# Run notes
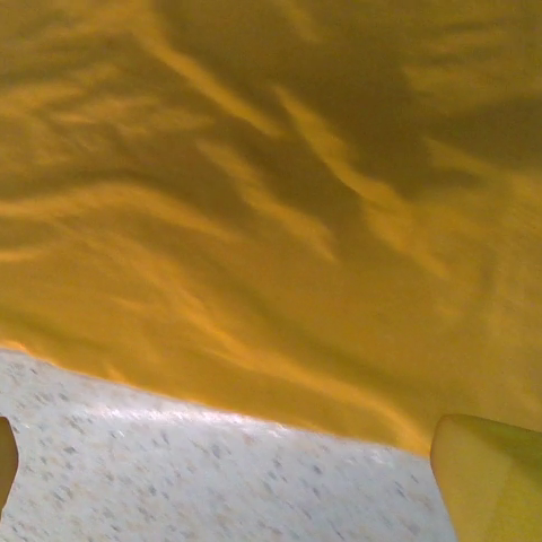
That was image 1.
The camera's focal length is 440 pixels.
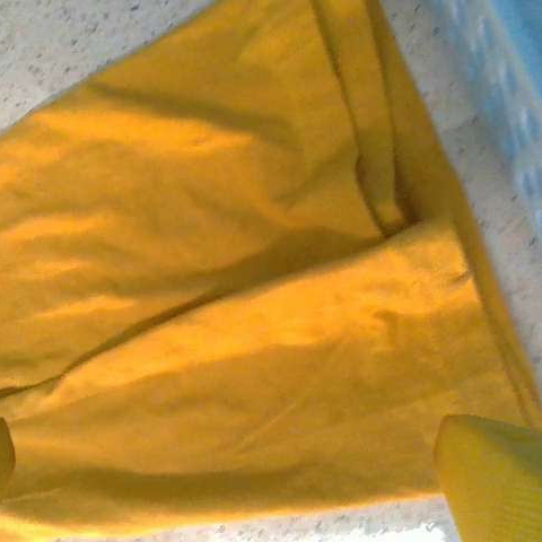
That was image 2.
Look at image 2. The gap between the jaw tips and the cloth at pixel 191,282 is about 13 cm.
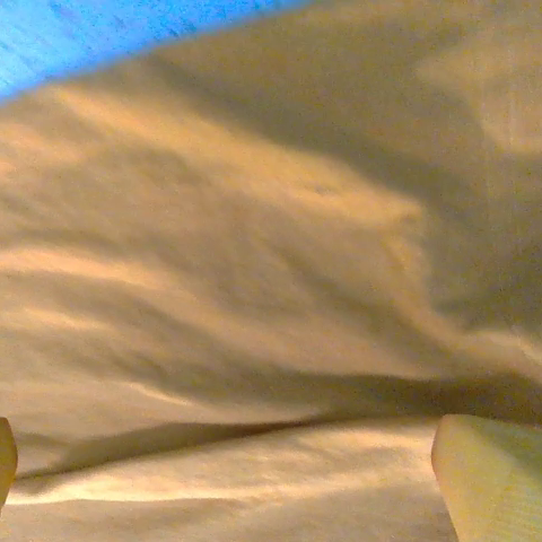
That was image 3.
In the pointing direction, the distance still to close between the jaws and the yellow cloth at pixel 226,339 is 6 cm.
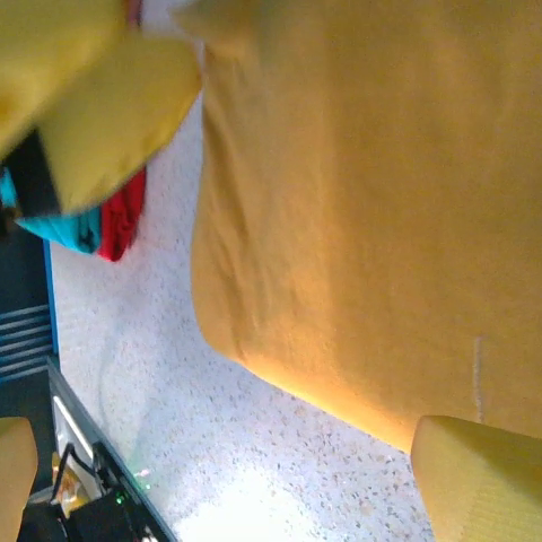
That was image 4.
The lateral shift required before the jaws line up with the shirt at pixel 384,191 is 6 cm right.
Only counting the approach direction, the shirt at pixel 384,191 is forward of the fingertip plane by 10 cm.
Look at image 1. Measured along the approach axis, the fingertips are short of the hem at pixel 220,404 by 9 cm.
